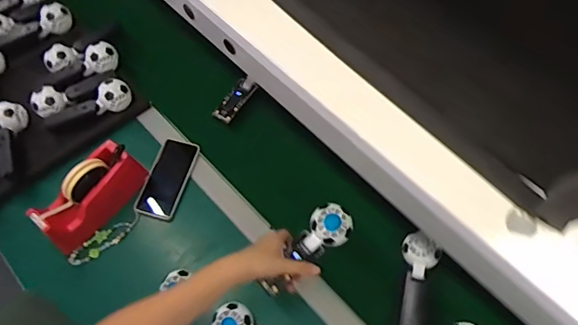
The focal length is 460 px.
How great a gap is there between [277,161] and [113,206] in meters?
0.36

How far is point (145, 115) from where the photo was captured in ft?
3.22

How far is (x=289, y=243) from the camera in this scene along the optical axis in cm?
71.0

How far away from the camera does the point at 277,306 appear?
0.81 metres

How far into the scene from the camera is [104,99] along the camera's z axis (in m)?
0.93

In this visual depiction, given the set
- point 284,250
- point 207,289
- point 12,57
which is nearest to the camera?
point 207,289

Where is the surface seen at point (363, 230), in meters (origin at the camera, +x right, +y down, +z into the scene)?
(0.162, 0.147, 0.991)

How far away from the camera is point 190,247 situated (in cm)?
85.5

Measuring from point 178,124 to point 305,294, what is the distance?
467 millimetres

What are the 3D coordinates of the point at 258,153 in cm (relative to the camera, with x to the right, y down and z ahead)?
(-6.8, -2.1, 103.3)

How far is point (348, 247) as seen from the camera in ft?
3.26

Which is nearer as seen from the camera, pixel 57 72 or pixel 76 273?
pixel 76 273

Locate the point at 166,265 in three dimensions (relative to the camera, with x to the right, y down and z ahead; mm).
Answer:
(-219, 184, 816)

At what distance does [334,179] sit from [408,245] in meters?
0.25

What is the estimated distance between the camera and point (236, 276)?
617 millimetres

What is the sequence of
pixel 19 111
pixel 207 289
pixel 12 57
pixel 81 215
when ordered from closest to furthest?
1. pixel 207 289
2. pixel 81 215
3. pixel 19 111
4. pixel 12 57

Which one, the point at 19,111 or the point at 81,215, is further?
the point at 19,111

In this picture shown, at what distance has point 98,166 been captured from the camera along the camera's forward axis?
82.0 cm

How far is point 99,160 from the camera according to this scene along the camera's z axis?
82.6cm

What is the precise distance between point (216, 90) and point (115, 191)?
0.29 m

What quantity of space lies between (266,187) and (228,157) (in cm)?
11.3

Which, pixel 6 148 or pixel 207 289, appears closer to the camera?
pixel 207 289

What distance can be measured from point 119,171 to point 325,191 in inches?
17.01
